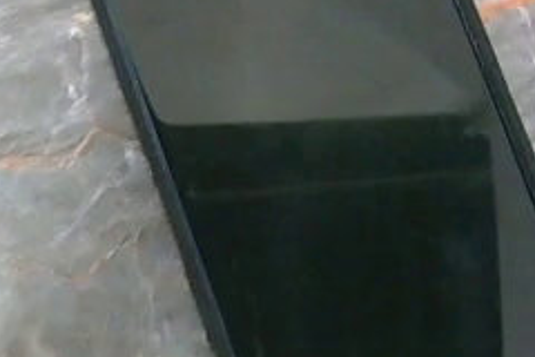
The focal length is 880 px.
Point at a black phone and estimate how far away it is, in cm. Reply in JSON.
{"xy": [362, 210], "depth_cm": 17.9}
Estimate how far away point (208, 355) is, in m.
0.189
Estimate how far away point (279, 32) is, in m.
0.182
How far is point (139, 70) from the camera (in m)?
0.184
